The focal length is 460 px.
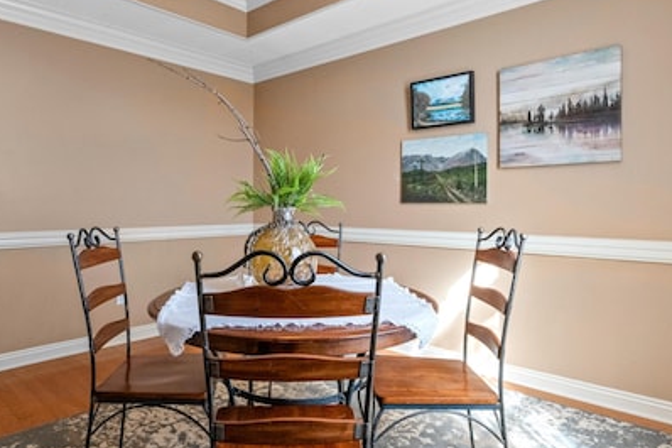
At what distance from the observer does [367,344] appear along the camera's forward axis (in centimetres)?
125

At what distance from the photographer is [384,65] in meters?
3.51

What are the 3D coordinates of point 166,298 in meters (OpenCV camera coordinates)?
(-0.70, 0.30, 1.80)

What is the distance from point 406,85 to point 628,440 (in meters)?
2.45

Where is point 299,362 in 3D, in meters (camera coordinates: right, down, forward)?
(-0.10, 0.35, 1.16)

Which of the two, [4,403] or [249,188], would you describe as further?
[4,403]

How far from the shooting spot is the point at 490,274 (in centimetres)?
298

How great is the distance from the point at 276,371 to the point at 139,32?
127 inches

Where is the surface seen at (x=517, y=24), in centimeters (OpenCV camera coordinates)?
(109, -123, 291)

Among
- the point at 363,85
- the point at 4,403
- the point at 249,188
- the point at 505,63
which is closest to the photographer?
the point at 249,188

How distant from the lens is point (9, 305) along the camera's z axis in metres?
2.84

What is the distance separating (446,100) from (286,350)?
7.86ft

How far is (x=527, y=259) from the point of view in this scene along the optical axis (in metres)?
2.93

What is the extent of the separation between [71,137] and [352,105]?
217 cm

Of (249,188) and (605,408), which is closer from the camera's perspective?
(249,188)

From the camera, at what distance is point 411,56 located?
11.1 feet

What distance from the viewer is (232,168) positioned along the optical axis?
4.25 m

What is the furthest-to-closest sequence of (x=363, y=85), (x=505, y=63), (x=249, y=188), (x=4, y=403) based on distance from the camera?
(x=363, y=85) > (x=505, y=63) > (x=4, y=403) > (x=249, y=188)

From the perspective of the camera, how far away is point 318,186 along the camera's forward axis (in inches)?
156

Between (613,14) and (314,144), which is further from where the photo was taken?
(314,144)

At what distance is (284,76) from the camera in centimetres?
416

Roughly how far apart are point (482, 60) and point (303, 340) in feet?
8.19

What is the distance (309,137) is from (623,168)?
2.28 meters
